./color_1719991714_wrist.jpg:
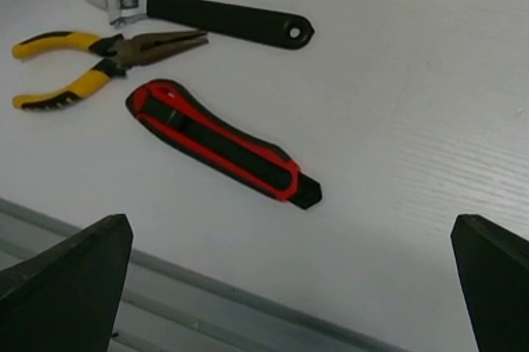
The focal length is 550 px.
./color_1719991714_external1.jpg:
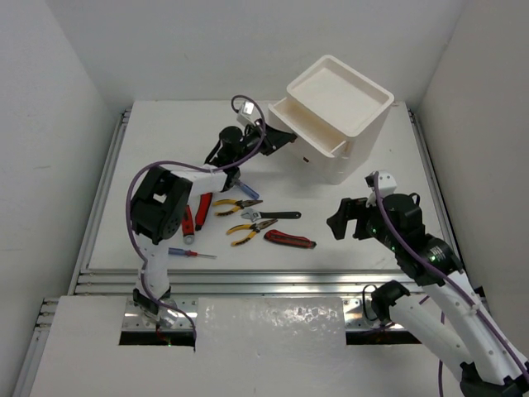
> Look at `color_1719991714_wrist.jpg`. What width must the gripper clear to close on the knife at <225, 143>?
3.2 cm
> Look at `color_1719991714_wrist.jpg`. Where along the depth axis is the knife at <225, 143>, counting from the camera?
36.6 cm
